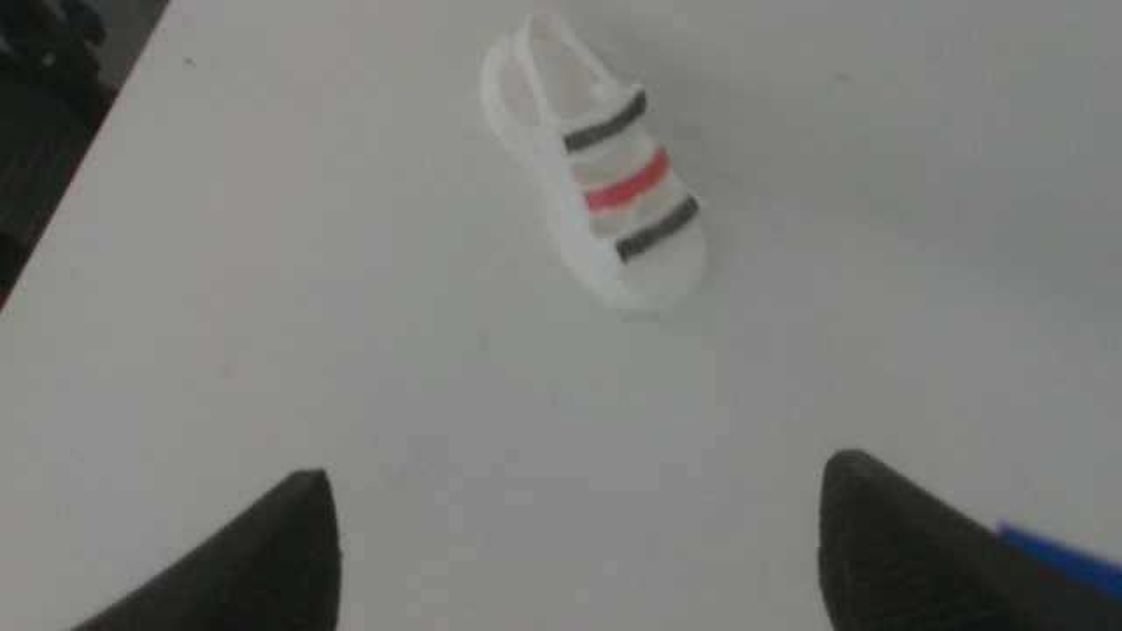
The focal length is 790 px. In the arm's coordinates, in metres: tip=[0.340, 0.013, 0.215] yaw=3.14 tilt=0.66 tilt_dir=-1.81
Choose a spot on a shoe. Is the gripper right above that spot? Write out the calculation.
Shoe: at (600, 169)
Spot straight below the gripper: (491, 525)
Gap right in the image ≈ 0.042 m
Gap up in the image ≈ 0.133 m
Image right, in the arm's axes = (cos(yaw), sin(yaw)) = (cos(3.14), sin(3.14)) = (-1.000, 0.002)
Image up, in the arm's axes = (-sin(yaw), cos(yaw)) = (-0.002, -1.000)
Move = gap right × image right + gap up × image up = 0.042 × (-1.000, 0.002) + 0.133 × (-0.002, -1.000) = (-0.042, -0.133) m
Target = tip + move = (0.340, 0.013) + (-0.042, -0.133) = (0.298, -0.120) m
Length of the move = √((-0.042)² + (-0.133)²) = 0.139 m
Lined up (within 0.02 m)? 0.139 ≥ 0.02, so no
